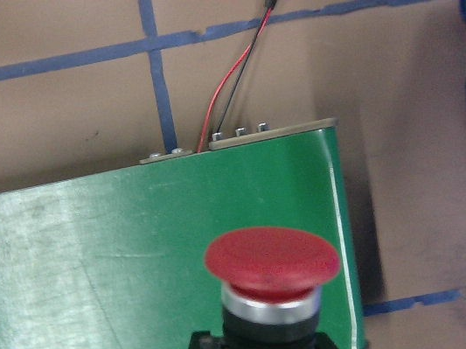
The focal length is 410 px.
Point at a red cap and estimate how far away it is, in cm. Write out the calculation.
Pixel: (269, 264)
Endpoints: (205, 265), (339, 265)
Span in the image = 339 - 205 = 134 px
Physical span ≈ 4.5 cm
Depth = focal length × physical span / span in the image = 410 × 4.5 / 134 = 13.8 cm
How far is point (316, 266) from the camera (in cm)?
12.9
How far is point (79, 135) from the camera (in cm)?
31.8
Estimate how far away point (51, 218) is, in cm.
25.5
